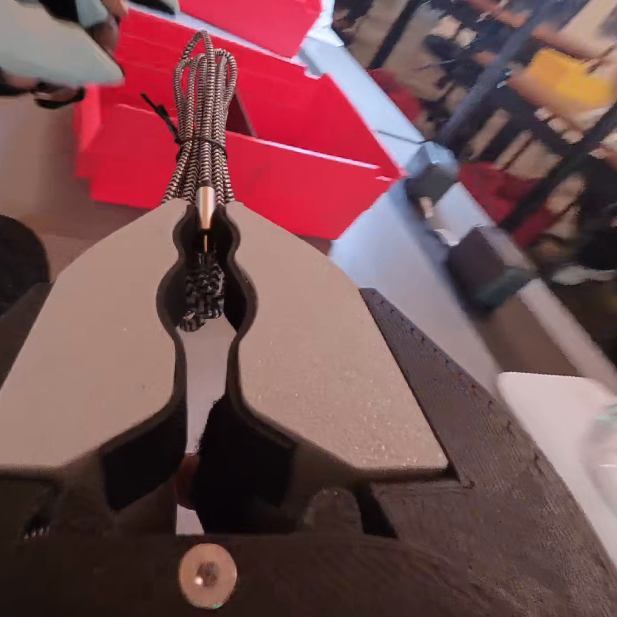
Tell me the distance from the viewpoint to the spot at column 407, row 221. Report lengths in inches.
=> 26.0 in
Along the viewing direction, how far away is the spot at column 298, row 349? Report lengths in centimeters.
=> 8.5 cm
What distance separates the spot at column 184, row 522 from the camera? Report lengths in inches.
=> 10.9 in
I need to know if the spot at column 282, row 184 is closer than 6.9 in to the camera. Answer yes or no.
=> no
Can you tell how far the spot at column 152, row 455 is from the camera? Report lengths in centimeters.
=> 7.1 cm
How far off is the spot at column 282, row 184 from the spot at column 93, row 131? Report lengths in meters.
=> 0.171 m
